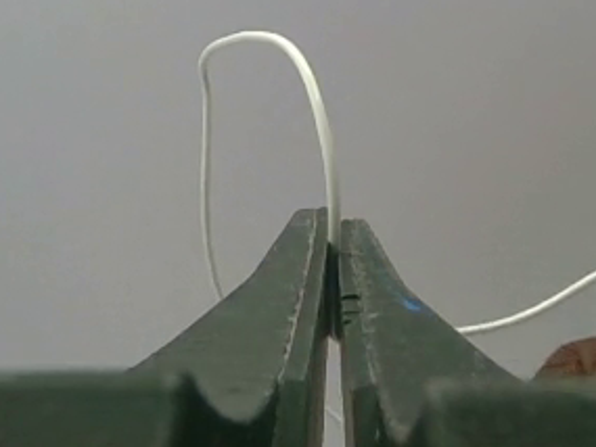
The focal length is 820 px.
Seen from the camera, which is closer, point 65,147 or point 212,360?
point 212,360

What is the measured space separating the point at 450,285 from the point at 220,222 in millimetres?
272

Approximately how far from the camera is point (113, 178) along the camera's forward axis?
680mm

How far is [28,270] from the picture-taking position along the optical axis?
0.660 m

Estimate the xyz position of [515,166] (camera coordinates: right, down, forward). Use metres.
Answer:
(0.237, -0.063, 0.881)

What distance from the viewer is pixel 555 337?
950mm

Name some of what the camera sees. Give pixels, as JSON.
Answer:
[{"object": "cable", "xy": [316, 95]}]

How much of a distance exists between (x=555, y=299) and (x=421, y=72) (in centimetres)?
31.1

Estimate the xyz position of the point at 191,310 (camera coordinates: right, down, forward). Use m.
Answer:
(-0.091, 0.074, 0.730)

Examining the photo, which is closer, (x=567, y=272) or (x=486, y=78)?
(x=486, y=78)

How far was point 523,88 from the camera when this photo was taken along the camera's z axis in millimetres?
868

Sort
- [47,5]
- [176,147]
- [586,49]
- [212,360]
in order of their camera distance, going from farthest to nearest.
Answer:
[586,49] → [176,147] → [47,5] → [212,360]

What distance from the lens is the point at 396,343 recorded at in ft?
0.287

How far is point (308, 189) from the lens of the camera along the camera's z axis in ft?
2.509

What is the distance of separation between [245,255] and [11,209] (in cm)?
20.5

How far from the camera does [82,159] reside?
665 mm

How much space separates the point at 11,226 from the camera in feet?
2.127

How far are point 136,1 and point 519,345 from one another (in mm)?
562
